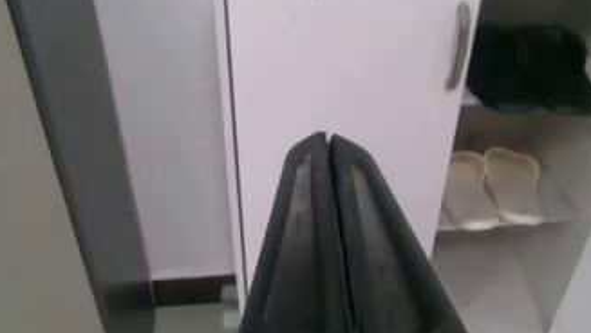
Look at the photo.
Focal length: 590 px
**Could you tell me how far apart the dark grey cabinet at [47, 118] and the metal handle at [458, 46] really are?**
35.9 cm or so.

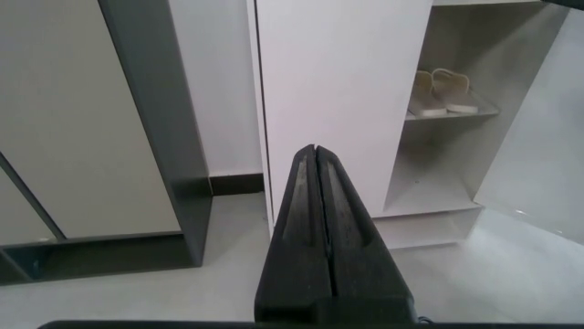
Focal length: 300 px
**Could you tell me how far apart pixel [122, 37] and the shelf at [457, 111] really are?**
52.5 cm or so.

